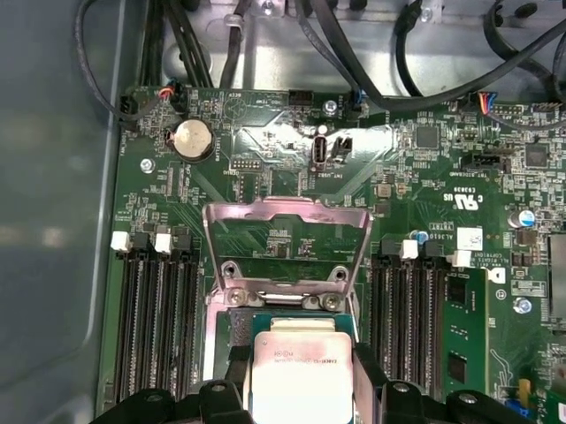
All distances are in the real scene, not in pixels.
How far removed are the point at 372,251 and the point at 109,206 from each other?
136 millimetres

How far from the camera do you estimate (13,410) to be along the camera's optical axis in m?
0.12

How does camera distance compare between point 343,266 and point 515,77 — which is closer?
point 343,266

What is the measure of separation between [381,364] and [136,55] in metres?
0.21

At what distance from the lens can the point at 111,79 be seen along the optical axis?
0.18 meters

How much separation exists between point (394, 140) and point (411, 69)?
0.05 m

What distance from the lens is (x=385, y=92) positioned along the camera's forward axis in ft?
0.66

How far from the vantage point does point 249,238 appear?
0.18 meters

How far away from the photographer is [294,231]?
18.0 centimetres

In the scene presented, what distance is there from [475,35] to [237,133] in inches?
6.00

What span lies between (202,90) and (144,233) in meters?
0.08

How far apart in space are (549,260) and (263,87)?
179mm

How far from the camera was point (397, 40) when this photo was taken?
199 mm

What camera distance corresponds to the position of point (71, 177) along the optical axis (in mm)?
149

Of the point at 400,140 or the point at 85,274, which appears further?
the point at 400,140

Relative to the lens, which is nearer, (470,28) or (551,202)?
(551,202)

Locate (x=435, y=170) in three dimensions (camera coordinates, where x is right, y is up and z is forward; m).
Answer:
(0.081, 0.023, 0.183)

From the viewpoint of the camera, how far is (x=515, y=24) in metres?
0.21

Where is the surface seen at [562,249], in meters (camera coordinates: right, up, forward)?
(0.140, -0.017, 0.173)

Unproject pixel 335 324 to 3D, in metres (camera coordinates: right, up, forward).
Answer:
(0.025, -0.049, 0.159)

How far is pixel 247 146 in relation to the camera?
0.18 m
